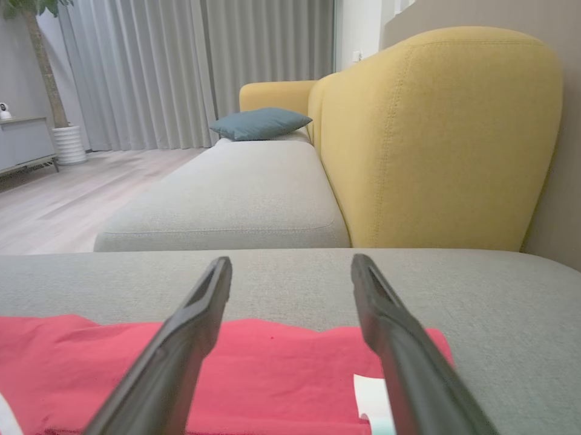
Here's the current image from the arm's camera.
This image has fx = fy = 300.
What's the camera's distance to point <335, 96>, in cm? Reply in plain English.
The range from the camera to point <335, 96> is 103.1 cm.

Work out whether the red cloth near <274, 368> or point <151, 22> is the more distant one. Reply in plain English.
Given the red cloth near <274, 368> and point <151, 22>, the farther one from the lens is point <151, 22>.

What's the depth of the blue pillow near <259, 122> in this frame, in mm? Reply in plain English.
From the viewpoint of this photo, the blue pillow near <259, 122> is 1693 mm away.

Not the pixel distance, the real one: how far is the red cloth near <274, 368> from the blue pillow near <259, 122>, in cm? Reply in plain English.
Measured point to point, the red cloth near <274, 368> and the blue pillow near <259, 122> are 162.6 cm apart.

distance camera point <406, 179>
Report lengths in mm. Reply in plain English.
The estimated depth of point <406, 179> from the camera is 508 mm.

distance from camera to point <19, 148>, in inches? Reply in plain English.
Looking through the camera, point <19, 148> is about 92.9 in away.

